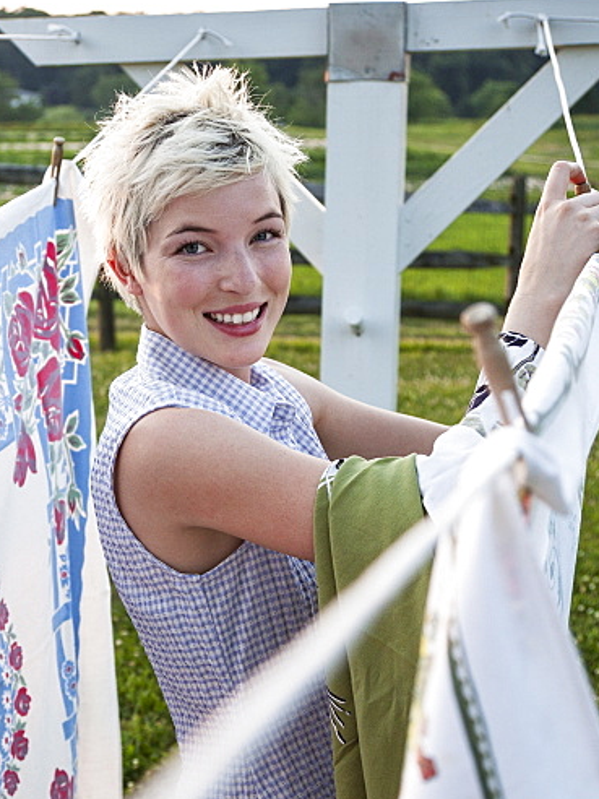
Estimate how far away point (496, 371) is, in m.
0.81
